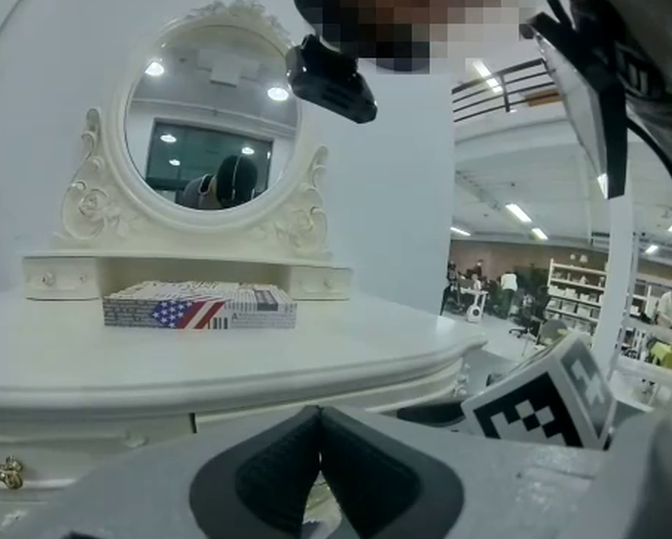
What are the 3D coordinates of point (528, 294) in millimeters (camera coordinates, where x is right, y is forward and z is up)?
(4096, 4005, -403)

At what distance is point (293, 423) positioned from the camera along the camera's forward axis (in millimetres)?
81

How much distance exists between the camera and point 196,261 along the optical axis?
0.38 m

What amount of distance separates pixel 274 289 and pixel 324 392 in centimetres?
23.1

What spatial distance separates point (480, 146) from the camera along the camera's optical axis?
2592 mm

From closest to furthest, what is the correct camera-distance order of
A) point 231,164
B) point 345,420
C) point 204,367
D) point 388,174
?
point 345,420
point 204,367
point 231,164
point 388,174

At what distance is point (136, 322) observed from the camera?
21.0 centimetres

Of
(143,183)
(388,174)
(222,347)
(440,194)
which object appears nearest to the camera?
(222,347)

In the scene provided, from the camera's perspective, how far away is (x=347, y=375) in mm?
199

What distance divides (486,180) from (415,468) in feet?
14.98

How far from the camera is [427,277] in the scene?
3.143 feet

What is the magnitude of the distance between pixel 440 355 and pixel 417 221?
71.9 centimetres

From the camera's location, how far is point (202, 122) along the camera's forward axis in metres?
0.48

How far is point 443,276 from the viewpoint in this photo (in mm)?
1035

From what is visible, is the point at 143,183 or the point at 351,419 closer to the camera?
the point at 351,419

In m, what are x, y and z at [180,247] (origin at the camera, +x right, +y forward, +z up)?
(-0.345, 0.440, 0.057)

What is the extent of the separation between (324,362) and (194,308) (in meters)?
0.17

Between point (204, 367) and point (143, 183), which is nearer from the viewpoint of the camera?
point (204, 367)

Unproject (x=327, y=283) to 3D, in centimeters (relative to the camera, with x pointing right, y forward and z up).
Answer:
(-1.9, 51.8, -3.2)

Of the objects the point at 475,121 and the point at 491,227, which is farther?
the point at 491,227

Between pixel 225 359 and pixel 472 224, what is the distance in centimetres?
530.3

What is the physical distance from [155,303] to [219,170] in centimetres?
41.8

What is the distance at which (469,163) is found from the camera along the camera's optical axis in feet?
9.57
